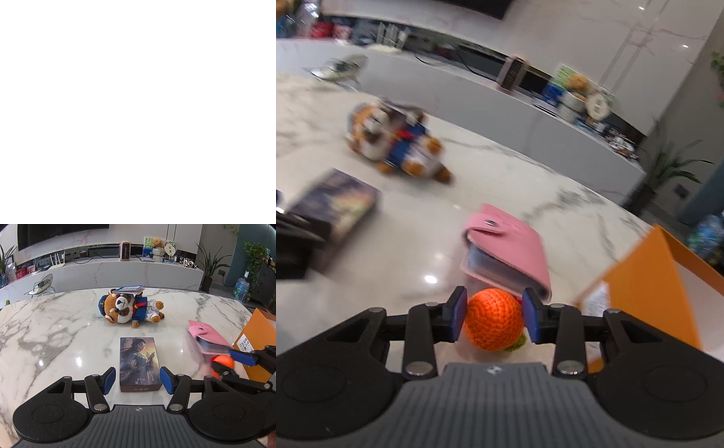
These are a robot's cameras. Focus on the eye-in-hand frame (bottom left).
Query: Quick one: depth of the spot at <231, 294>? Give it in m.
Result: 1.777 m.
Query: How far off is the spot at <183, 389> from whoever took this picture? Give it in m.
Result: 0.079 m.
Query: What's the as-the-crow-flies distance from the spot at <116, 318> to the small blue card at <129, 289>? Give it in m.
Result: 0.062 m.
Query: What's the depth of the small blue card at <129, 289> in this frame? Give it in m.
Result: 0.232 m.
